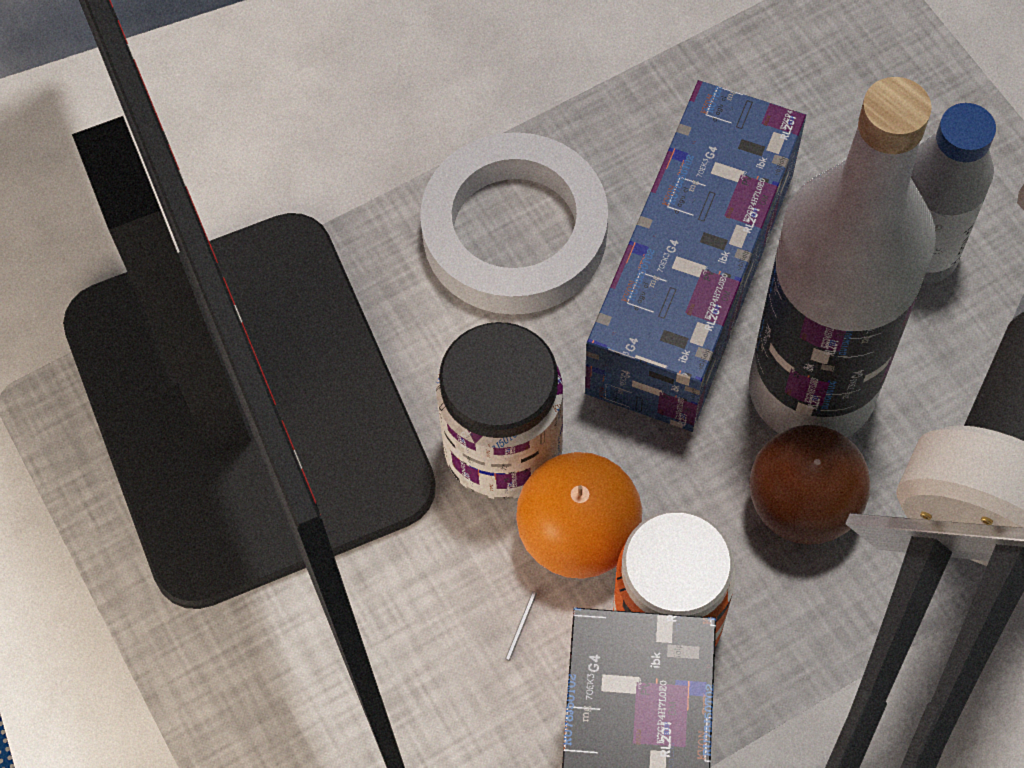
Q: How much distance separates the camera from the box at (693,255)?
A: 1.055 m
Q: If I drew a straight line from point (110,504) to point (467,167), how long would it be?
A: 0.296 m
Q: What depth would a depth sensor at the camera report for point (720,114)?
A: 1.093 m
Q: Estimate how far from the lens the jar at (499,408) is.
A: 0.983 m
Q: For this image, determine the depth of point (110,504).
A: 1.077 m
